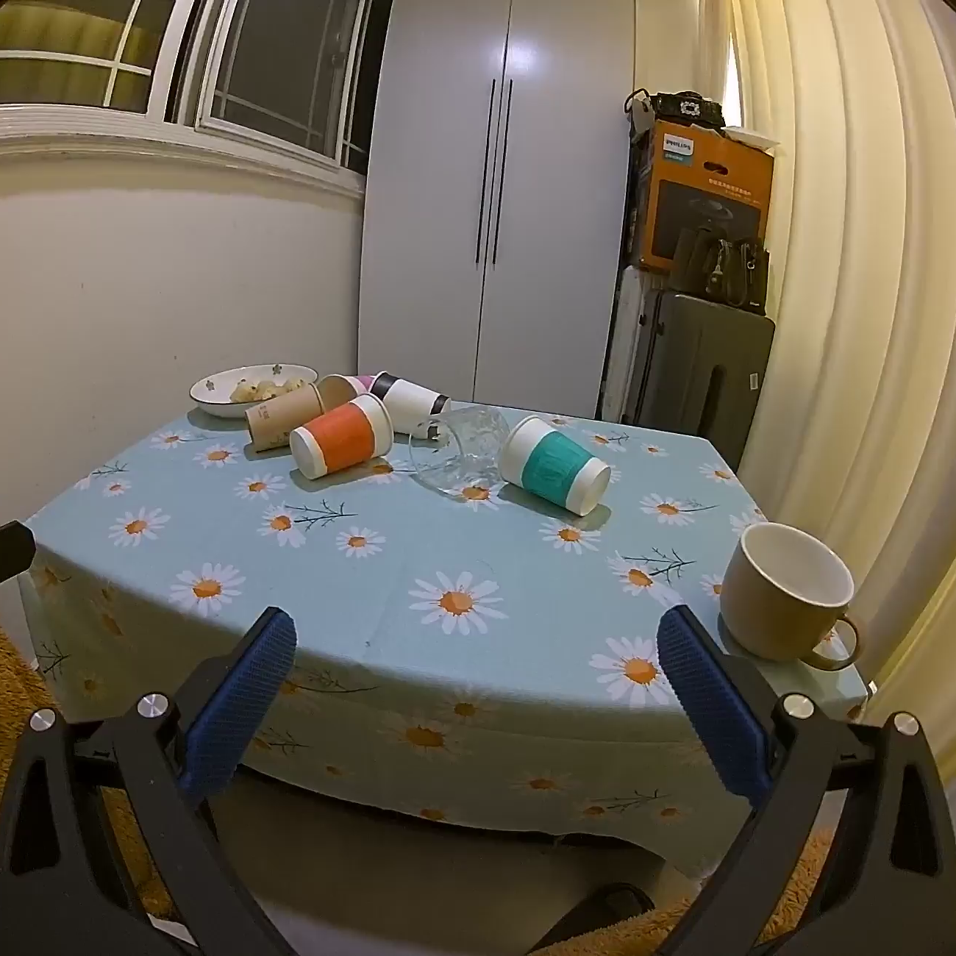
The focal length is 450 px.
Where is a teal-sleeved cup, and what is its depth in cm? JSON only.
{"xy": [542, 459], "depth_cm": 40.9}
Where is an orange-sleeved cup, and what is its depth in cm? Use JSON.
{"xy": [354, 433], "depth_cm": 43.7}
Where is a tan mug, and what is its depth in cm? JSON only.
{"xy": [779, 605], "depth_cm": 23.1}
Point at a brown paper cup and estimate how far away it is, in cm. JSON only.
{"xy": [272, 420], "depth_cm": 46.6}
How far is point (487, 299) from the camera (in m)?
1.63
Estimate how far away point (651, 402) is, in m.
1.26
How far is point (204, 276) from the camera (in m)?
0.83
